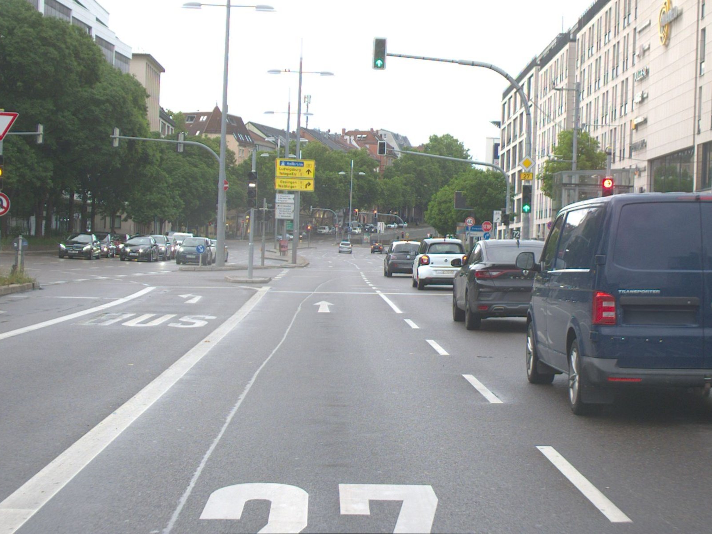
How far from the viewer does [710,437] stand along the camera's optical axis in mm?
12545

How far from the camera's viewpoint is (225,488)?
375 inches

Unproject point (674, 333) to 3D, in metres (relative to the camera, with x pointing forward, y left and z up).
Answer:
(12.57, -2.62, -0.54)

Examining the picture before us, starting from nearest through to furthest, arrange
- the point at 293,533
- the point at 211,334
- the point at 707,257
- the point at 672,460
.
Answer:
1. the point at 293,533
2. the point at 672,460
3. the point at 707,257
4. the point at 211,334

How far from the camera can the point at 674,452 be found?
1154 cm

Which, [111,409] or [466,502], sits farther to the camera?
[111,409]

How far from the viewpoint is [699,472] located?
10410mm

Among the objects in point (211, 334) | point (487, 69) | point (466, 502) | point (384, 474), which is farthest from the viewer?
point (487, 69)

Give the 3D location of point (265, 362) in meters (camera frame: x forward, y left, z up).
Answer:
(19.51, 1.16, -1.22)

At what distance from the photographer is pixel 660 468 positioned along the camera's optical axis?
34.7 feet

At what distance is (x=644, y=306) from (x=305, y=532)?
5376 mm

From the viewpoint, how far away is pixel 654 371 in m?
12.6

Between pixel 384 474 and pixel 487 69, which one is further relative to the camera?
pixel 487 69

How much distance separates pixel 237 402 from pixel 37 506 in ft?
19.0

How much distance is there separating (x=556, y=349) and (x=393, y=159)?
6166cm

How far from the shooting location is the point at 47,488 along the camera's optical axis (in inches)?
370

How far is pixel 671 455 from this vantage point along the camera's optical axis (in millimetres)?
11216

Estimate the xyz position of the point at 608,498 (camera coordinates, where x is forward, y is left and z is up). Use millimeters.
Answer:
(9247, -1525, -1389)

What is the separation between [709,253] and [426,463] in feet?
11.6

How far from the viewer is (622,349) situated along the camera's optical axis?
1263 centimetres

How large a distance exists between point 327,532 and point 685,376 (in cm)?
535

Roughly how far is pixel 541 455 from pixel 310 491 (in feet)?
8.08

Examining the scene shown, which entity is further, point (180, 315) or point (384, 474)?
point (180, 315)
